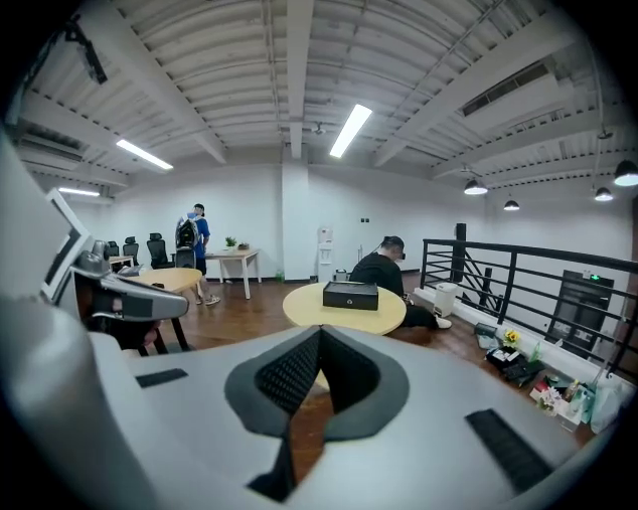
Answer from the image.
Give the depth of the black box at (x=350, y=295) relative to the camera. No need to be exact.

Roughly 63 centimeters.

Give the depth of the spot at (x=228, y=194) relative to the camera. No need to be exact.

Roughly 289 centimeters.

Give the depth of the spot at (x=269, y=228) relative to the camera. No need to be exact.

Roughly 314 centimeters.

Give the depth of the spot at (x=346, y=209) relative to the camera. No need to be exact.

Roughly 328 centimeters.

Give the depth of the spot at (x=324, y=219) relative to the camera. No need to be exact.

Roughly 325 centimeters.

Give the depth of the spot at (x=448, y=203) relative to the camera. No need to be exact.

Roughly 351 centimeters.

